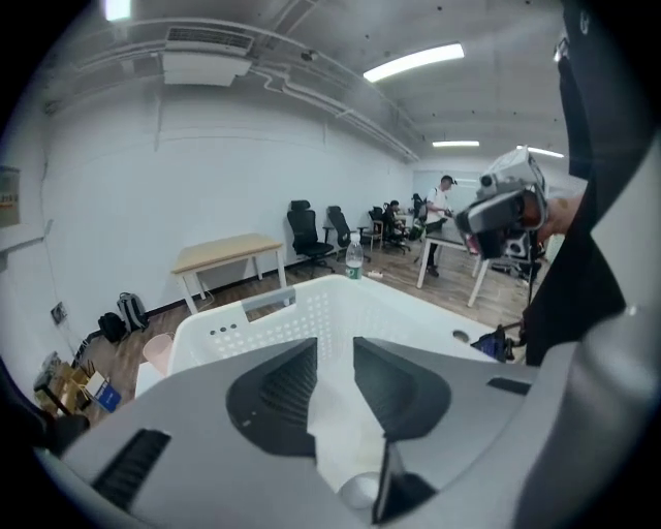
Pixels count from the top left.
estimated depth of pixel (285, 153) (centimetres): 207
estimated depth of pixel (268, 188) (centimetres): 208
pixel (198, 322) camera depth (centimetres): 16
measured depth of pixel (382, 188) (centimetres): 391
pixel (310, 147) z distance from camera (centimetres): 229
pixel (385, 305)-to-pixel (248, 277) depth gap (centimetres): 203
